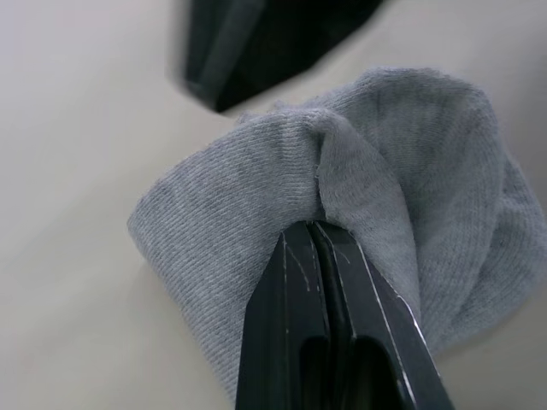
What's the camera depth reading for the point at 541,212?
[A] 4.8cm
[B] 15.0cm
[C] 8.5cm
C
How far is the point at 410,116 located from the point at 384,196?
[A] 16.5cm
[B] 8.9cm
[C] 4.7cm
[D] 2.5cm
D
If I'm looking through this camera, how far away is the point at 446,172?
[A] 30.8cm
[B] 9.2cm
[C] 16.9cm
B
distance from camera to the point at 357,125?
[A] 9.7cm
[B] 20.2cm
A
Along the viewing direction, how far away is the point at 465,148?
[A] 5.4cm
[B] 3.3cm
[C] 2.1cm
[D] 8.8cm
D
Where along the depth axis is the point at 384,196, counting from the camera?
[A] 5.2cm
[B] 9.1cm
[C] 3.0cm
B
Please verify whether the lens is less than 3.7cm from the point at 438,285.
[A] No
[B] Yes
A
Let me know whether the point at 410,116 is farther from the camera than 6cm.
[A] Yes
[B] No
A
